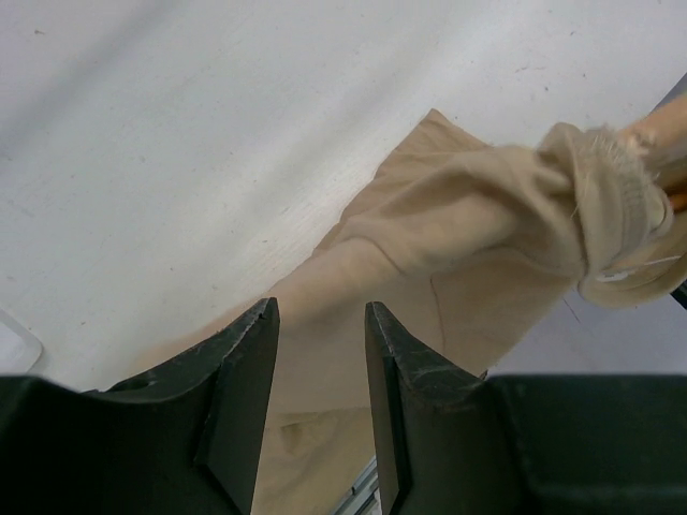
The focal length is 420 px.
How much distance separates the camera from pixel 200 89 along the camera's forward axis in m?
0.45

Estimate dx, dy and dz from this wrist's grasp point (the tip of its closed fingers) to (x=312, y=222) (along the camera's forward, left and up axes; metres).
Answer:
(0.284, 0.018, 0.057)

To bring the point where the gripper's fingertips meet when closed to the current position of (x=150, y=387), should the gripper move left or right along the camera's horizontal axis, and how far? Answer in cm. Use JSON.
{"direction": "left", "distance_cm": 2.7}

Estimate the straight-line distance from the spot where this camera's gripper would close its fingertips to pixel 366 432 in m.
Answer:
0.29

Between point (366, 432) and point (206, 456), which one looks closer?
point (206, 456)

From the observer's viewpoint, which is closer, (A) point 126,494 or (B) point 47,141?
(A) point 126,494

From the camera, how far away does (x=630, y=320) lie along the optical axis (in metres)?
0.45

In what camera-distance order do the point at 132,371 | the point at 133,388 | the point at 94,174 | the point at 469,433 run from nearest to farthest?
the point at 469,433, the point at 133,388, the point at 132,371, the point at 94,174

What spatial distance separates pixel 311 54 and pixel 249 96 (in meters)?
0.09

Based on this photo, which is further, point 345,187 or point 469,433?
point 345,187

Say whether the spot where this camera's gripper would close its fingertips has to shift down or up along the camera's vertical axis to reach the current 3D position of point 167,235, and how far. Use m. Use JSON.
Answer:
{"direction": "up", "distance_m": 0.043}

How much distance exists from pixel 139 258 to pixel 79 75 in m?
0.21

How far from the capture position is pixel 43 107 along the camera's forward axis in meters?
0.43

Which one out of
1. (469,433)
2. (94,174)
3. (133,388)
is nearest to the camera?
(469,433)

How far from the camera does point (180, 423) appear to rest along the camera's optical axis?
0.06m

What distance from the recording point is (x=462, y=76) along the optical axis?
47.5cm

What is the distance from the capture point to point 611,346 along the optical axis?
17.28 inches

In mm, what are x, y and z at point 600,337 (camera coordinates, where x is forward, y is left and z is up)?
(439, -279, -80)

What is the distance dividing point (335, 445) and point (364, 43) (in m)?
0.42

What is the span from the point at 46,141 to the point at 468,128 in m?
0.44

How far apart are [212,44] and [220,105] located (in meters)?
0.07

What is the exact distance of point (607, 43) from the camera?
499 millimetres

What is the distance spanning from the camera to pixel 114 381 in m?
0.39

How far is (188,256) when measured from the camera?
1.371 feet

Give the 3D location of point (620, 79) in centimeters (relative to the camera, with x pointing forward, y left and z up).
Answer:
(49.2, -33.7, 21.5)

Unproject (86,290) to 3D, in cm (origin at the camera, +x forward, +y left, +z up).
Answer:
(40.4, 24.1, -2.8)

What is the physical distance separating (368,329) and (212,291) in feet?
1.04
